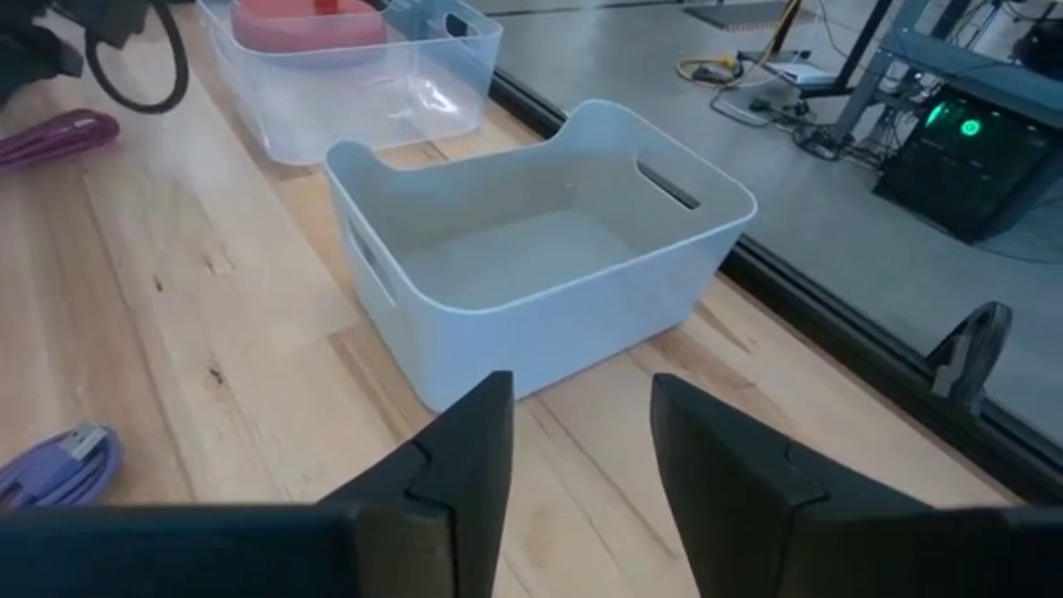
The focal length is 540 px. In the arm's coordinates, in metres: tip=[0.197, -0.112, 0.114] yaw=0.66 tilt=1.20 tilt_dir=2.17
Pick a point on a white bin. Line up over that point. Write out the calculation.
White bin: at (532, 249)
Where the gripper would land: below the image
Gap right in the image ~ 0.009 m
Gap up in the image ~ 0.219 m
Image right, in the arm's axes = (cos(yaw), sin(yaw)) = (cos(0.66), sin(0.66)) = (0.790, 0.613)
Image up, in the arm's axes = (-sin(yaw), cos(yaw)) = (-0.613, 0.790)
Move = gap right * image right + gap up * image up = 0.009 * (0.790, 0.613) + 0.219 * (-0.613, 0.790) = (-0.127, 0.179) m
New position = tip + move = (0.197, -0.112) + (-0.127, 0.179) = (0.070, 0.067) m
Length of the move = sqrt((-0.127)**2 + 0.179**2) = 0.219 m
Lined up to begin with (within 0.02 m)? 0.219 >= 0.02, so no
